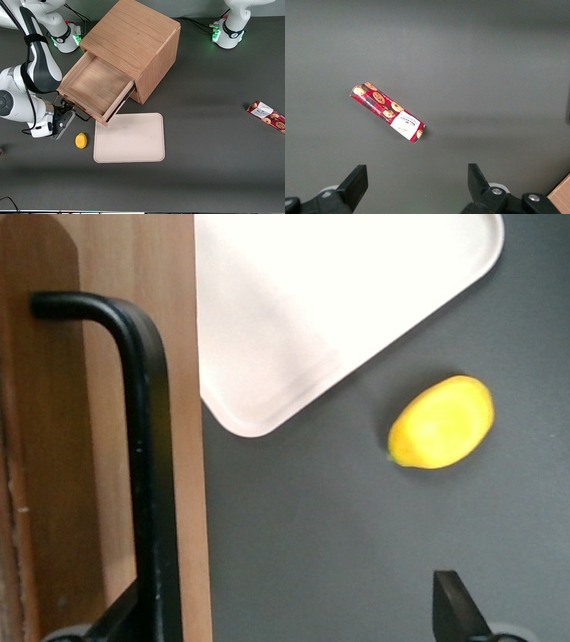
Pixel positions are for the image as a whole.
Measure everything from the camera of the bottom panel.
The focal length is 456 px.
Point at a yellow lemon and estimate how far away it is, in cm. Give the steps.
Position in the image: (443, 423)
Opposite edges: (397, 464), (486, 387)
Size in pixels = sqrt((486 - 397)^2 + (464 - 387)^2) = 118 px
Actual size: about 8.6 cm
Distance from the camera = focal length * actual size / size in pixels = 456 * 8.6 / 118 = 33.2 cm
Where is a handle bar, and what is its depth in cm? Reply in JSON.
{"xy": [147, 470], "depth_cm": 11.6}
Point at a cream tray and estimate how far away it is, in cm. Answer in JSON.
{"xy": [319, 258], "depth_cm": 35.9}
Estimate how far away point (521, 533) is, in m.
0.37
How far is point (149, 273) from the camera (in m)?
0.19
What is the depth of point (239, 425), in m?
0.39
